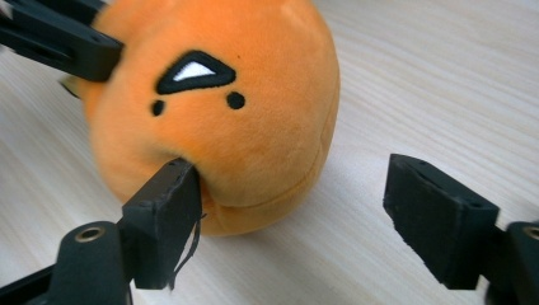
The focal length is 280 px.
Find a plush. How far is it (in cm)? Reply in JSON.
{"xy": [218, 97], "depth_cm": 10.4}
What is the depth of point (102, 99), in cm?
11.8
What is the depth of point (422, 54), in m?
0.23
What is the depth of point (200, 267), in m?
0.16
